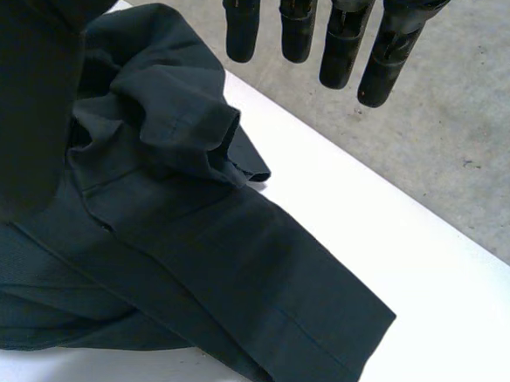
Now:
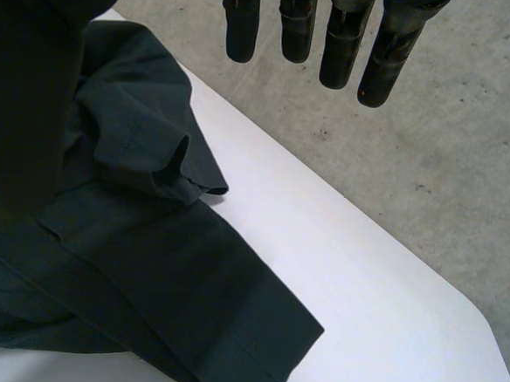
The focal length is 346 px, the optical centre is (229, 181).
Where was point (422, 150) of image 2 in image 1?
[468, 123]
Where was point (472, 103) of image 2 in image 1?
out of view
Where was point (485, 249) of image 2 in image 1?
out of view
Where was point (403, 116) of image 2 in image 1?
[445, 88]
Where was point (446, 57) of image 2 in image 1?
[493, 19]
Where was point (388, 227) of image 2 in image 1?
[434, 207]
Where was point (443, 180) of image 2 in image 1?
[494, 153]
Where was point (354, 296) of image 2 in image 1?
[409, 280]
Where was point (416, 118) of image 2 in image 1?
[461, 88]
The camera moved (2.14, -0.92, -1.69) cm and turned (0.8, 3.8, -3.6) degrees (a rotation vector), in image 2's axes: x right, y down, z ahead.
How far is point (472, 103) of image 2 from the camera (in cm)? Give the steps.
Same point in image 1: out of view, so can't triangulate
Depth by eye ≈ 57.3 cm
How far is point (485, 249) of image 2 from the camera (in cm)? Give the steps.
Same point in image 1: out of view, so can't triangulate
Depth by eye ≈ 61.3 cm
